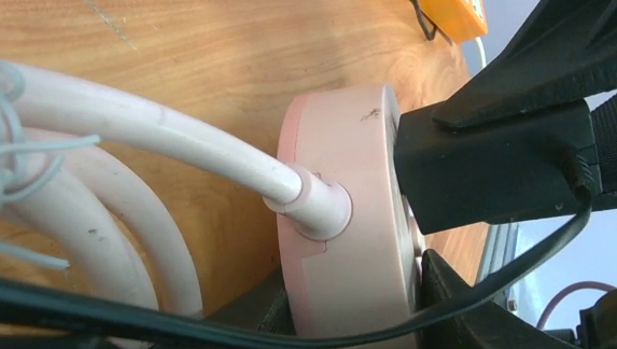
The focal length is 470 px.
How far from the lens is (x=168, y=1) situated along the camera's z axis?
0.142 m

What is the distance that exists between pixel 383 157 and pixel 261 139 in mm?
65

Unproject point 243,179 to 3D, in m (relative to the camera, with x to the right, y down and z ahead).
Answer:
(-0.011, 0.001, 0.084)

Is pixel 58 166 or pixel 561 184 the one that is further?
pixel 561 184

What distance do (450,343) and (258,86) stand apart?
113 millimetres

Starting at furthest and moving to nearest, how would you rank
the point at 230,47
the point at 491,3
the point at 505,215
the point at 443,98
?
the point at 491,3 → the point at 443,98 → the point at 230,47 → the point at 505,215

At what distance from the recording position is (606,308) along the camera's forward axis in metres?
0.276

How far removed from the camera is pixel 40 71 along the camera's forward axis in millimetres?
69

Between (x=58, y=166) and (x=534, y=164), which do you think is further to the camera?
(x=534, y=164)

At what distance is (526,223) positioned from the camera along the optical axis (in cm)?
59.9

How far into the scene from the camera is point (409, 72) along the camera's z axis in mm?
322

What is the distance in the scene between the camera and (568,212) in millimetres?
116

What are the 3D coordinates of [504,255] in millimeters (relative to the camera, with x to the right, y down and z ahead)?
(211, 87, 473)

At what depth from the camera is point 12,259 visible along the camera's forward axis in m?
0.093

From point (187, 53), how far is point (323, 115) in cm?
4.9

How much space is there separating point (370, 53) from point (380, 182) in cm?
17.8

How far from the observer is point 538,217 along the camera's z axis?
0.121 meters

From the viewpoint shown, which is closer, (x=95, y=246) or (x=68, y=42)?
(x=95, y=246)

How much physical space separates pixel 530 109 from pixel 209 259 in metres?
0.093

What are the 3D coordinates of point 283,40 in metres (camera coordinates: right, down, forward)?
(-0.009, -0.053, 0.191)

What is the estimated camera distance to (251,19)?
0.574ft

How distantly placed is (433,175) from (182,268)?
0.065 metres

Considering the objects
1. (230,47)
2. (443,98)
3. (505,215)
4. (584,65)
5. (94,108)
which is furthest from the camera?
(443,98)
